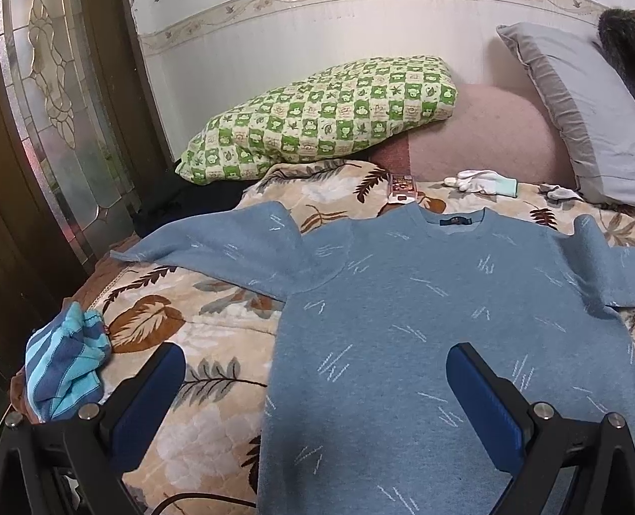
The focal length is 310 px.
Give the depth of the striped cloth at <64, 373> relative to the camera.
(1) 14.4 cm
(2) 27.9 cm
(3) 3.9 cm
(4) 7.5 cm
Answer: 2
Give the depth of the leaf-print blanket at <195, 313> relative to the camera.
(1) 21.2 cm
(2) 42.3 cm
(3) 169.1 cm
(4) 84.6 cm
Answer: 2
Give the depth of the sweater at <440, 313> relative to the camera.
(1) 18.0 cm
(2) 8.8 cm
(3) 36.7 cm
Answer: 3
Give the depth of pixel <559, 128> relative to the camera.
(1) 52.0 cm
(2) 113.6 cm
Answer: 1
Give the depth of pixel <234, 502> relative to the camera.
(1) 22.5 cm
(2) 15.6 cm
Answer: 1
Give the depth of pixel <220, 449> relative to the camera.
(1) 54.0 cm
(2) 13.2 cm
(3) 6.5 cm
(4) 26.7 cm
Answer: 4
